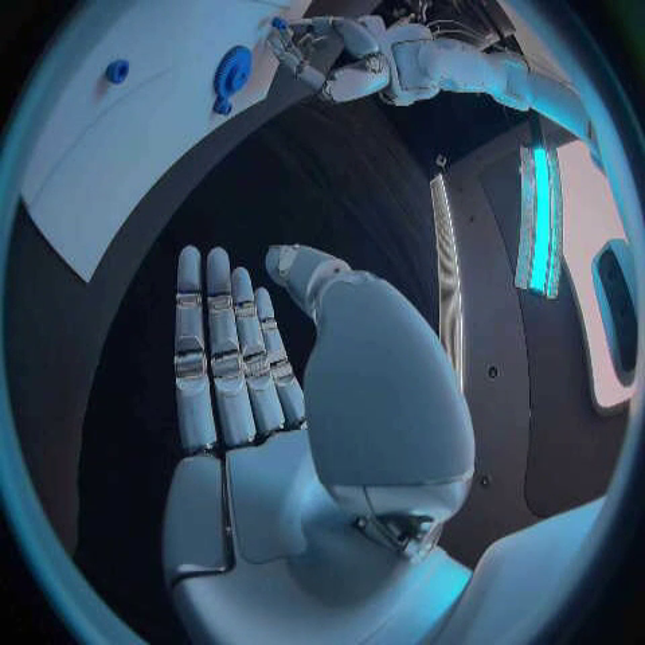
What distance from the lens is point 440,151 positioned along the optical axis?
70.73 inches

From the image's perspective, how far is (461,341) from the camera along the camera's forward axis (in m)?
1.370

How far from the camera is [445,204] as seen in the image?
186.6 cm

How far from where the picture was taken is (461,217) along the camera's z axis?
1.629m

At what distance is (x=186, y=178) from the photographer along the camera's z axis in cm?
20.0

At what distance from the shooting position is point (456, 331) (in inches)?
56.52

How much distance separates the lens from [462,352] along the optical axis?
134.0 cm

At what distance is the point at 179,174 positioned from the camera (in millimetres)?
182
